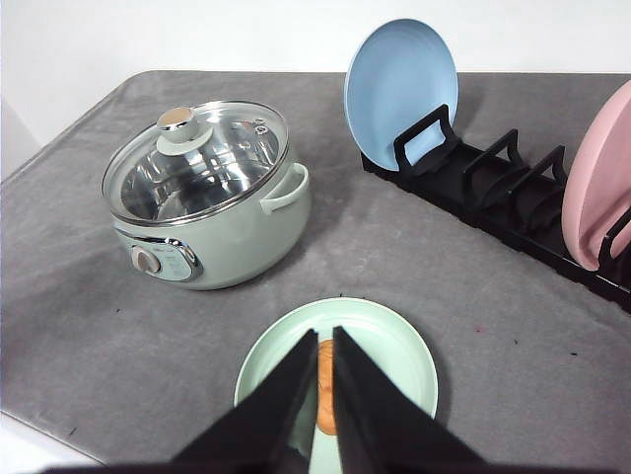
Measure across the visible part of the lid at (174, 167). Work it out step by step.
True span ≈ 23.5 cm
Endpoints: (103, 193), (286, 128)
Span in the image = sqrt((286 - 103)^2 + (193 - 128)^2) = 194 px
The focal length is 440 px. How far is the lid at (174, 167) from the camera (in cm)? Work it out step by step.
Distance = focal length * true span / span in the image = 440 * 23.5 / 194 = 53.3 cm
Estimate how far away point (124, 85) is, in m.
1.089
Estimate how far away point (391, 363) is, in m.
0.461
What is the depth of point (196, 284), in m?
0.537
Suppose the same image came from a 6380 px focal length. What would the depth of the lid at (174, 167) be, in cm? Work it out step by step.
Distance = focal length * true span / span in the image = 6380 * 23.5 / 194 = 772.8 cm
